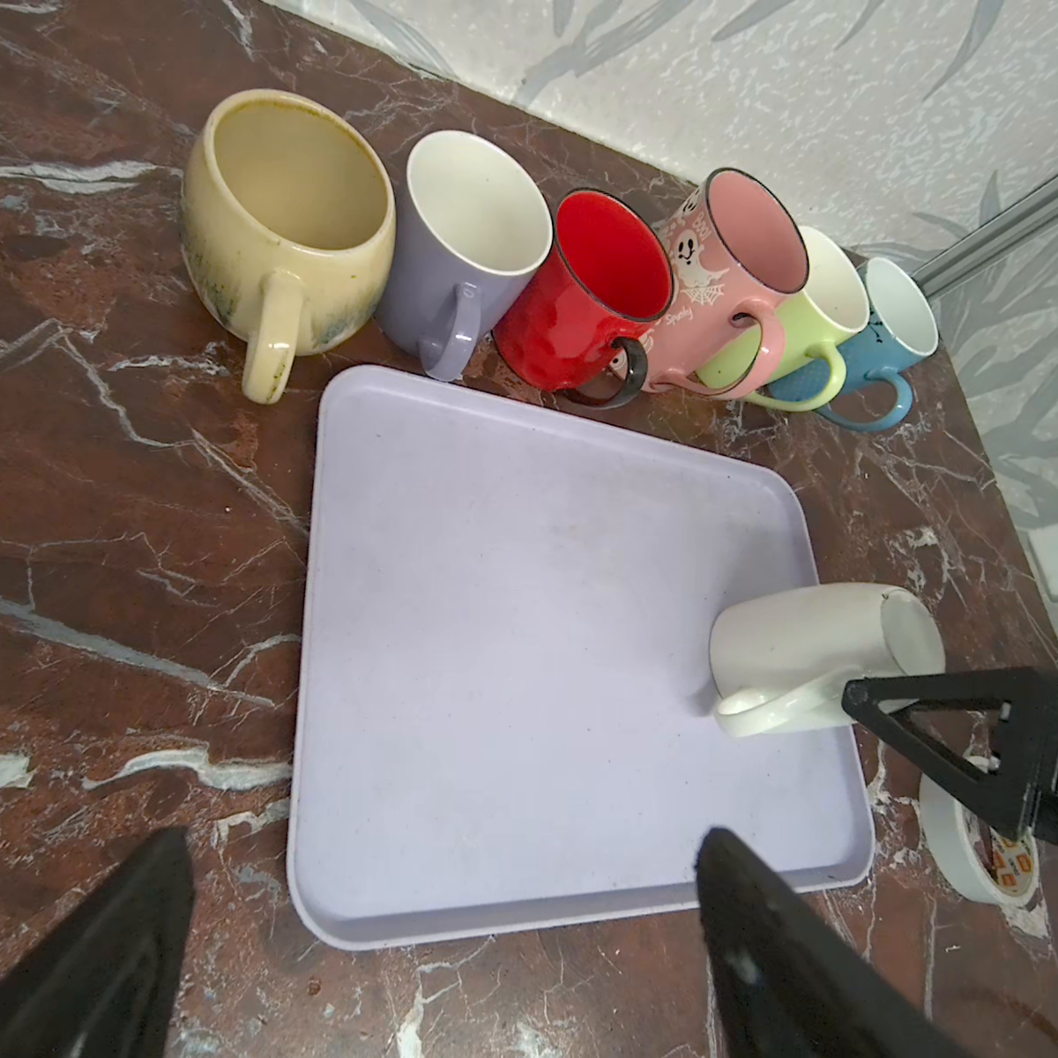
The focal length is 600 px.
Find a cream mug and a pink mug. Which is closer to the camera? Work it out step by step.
Cream mug: pixel (287, 185), depth ≈ 31.2 cm
Pink mug: pixel (716, 258), depth ≈ 35.1 cm
Depths: 31.2 < 35.1
Answer: cream mug
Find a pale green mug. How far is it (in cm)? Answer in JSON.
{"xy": [822, 317], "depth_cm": 39.8}
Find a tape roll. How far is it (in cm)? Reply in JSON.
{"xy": [998, 875], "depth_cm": 43.2}
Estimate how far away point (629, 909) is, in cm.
30.4
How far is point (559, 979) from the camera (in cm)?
29.0
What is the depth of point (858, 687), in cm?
29.9
